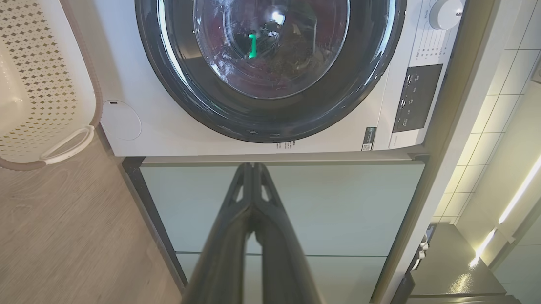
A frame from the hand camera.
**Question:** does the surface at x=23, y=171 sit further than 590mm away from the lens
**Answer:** No.

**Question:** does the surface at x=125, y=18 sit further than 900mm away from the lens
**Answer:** No.

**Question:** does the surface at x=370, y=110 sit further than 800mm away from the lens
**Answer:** No.

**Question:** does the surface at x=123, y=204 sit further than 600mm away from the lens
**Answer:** Yes.

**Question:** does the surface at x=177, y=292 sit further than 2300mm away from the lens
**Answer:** No.

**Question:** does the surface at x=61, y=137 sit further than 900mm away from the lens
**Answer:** No.

